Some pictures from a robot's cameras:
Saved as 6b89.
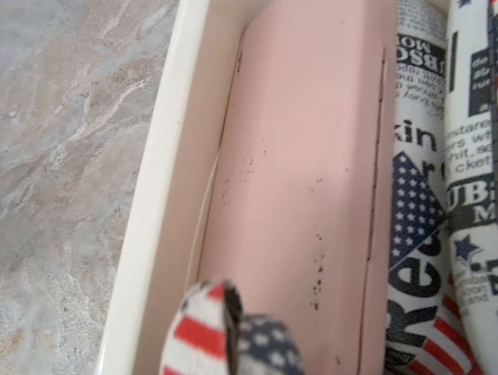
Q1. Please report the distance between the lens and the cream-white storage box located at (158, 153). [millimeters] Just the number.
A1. 150

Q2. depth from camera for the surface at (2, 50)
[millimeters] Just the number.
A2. 472

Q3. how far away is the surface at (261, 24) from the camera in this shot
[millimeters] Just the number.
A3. 197

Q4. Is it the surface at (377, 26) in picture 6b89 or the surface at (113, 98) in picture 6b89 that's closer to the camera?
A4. surface at (377, 26) in picture 6b89

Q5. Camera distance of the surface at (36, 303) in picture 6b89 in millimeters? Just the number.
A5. 329

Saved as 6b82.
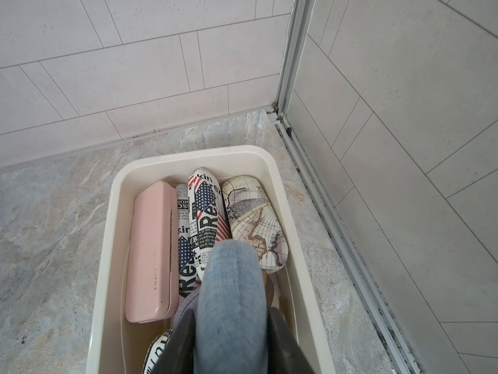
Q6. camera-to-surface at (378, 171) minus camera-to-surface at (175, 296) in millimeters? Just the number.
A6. 155

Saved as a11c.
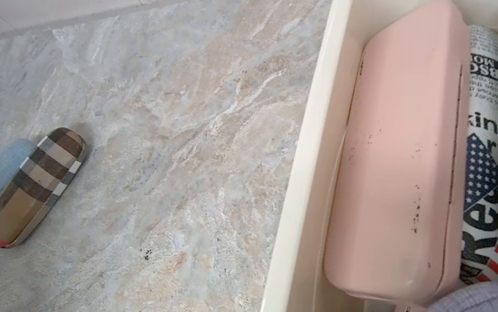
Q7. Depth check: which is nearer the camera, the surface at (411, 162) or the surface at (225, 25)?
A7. surface at (411, 162)

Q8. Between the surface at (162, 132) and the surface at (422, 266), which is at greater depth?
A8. surface at (162, 132)

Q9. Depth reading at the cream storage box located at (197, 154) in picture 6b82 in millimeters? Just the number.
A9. 311

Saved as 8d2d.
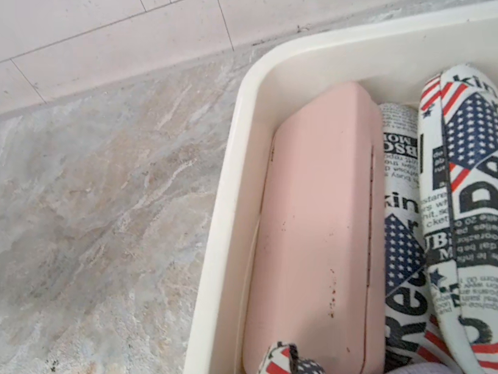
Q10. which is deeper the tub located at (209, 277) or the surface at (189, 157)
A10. surface at (189, 157)

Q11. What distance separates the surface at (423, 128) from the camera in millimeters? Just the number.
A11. 238

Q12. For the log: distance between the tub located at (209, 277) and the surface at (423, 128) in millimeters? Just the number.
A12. 137

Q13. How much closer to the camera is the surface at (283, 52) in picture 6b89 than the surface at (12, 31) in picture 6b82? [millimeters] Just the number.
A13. 149

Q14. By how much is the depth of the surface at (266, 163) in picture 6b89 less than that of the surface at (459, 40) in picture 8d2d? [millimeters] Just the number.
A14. 108

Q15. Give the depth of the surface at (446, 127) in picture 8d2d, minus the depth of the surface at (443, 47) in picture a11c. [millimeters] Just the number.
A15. 47

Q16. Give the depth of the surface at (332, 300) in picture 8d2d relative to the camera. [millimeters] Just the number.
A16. 189

